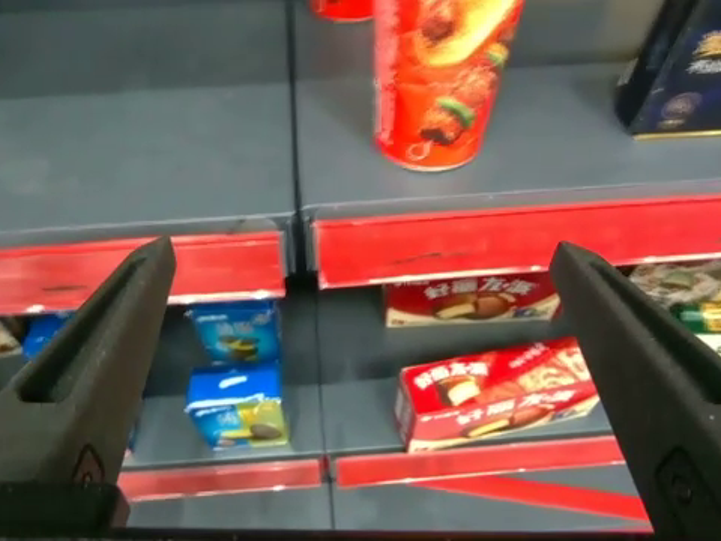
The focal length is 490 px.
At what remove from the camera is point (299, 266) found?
28.6 centimetres

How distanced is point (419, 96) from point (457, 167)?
0.175 ft

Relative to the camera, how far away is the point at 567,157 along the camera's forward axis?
301 mm

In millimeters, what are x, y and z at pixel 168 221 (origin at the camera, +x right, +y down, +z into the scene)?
(-108, -27, 269)

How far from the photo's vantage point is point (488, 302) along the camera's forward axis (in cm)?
66.0

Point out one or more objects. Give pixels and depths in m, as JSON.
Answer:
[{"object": "red chip can", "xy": [443, 75], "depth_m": 0.249}]

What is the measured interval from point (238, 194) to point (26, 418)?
22.5cm

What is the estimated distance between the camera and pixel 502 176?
0.951 feet

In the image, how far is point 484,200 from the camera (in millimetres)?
280

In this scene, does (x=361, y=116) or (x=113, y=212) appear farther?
(x=361, y=116)

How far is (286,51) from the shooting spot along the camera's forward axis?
375 mm

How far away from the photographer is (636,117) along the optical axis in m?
0.304

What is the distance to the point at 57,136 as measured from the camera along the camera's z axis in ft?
1.050

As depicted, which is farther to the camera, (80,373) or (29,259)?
(29,259)

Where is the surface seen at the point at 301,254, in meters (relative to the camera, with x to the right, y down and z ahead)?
(-0.035, -0.009, 0.283)

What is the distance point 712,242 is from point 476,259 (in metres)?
0.139

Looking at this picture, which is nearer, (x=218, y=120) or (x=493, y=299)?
(x=218, y=120)

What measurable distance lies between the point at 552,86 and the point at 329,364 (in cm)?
43.0
